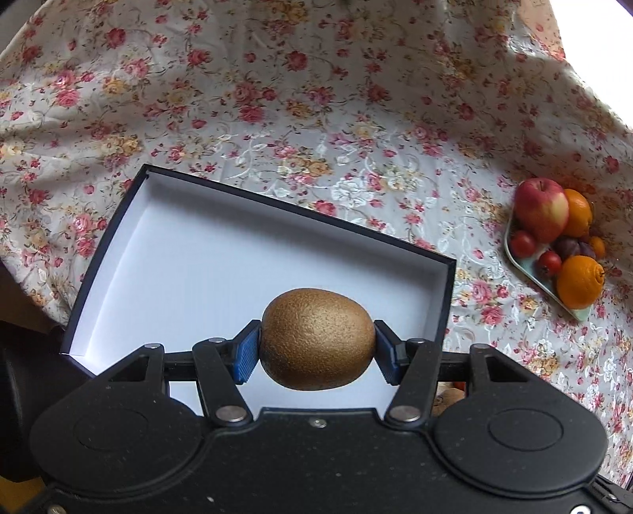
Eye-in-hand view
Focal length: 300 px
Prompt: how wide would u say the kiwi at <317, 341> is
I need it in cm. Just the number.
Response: 5.0

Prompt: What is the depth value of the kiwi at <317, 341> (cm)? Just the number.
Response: 11.6

